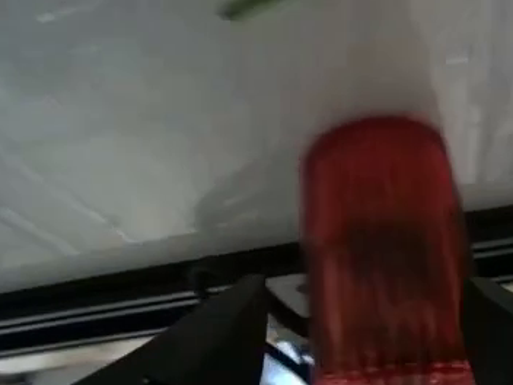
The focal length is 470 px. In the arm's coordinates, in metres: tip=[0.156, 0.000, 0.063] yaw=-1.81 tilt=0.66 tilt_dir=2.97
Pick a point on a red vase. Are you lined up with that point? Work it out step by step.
Red vase: at (382, 263)
Spot straight below the gripper: (347, 81)
Gap right in the picture ≈ 0.008 m
Gap up in the picture ≈ -0.030 m
Picture right, in the arm's axes = (cos(yaw), sin(yaw)) = (cos(-1.81), sin(-1.81)) = (-0.237, -0.972)
Picture up, in the arm's axes = (-sin(yaw), cos(yaw)) = (0.972, -0.237)
Move = gap right * picture right + gap up * picture up = 0.008 * (-0.237, -0.972) + (-0.030) * (0.972, -0.237) = (-0.031, -0.001) m
Goal = tip + move = (0.156, 0.000) + (-0.031, -0.001) = (0.125, -0.001) m
Distance to move = sqrt((-0.031)^2 + (-0.001)^2) = 0.031 m
Lined up (within 0.02 m)? 0.031 >= 0.02, so no
